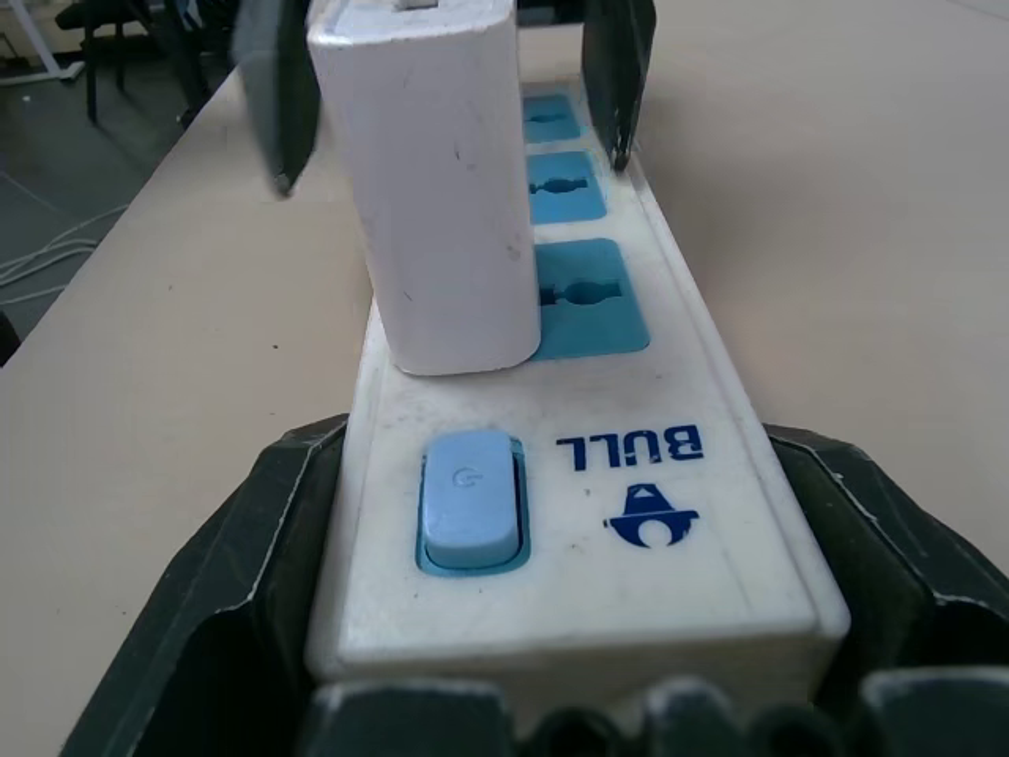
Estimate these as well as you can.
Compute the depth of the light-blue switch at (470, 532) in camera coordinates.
Around 69 mm.
